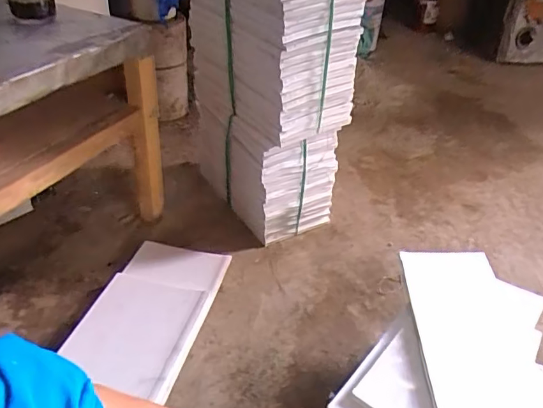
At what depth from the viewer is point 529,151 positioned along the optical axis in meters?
1.248

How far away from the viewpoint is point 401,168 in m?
1.166

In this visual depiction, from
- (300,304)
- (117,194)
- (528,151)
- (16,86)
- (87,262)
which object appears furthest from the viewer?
(528,151)

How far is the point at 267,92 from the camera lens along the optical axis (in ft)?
2.461

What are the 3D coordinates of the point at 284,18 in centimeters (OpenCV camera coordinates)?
(1.8, -25.4, 65.0)

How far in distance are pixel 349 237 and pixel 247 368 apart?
35.4 centimetres

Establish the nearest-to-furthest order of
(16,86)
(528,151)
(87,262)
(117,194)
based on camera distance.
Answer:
(16,86), (87,262), (117,194), (528,151)

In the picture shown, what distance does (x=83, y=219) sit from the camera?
1015mm

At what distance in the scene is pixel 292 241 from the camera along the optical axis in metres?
0.939

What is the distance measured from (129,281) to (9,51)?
0.386 meters

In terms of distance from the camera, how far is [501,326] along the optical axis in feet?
2.093

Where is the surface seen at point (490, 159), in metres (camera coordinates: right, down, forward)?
(0.569, -0.116, 1.218)

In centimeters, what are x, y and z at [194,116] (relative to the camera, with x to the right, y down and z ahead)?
(-20.9, -23.7, 130.3)

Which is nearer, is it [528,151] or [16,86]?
[16,86]

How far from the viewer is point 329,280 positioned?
85.8 cm

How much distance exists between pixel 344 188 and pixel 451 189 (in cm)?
25.2

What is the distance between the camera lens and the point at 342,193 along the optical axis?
1.082 m

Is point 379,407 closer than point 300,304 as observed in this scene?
Yes

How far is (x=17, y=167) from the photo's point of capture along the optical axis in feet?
2.204

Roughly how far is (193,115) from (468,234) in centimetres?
76.5

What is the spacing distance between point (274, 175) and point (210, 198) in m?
0.274

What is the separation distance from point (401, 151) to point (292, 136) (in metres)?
0.538

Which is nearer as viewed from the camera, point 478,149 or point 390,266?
point 390,266
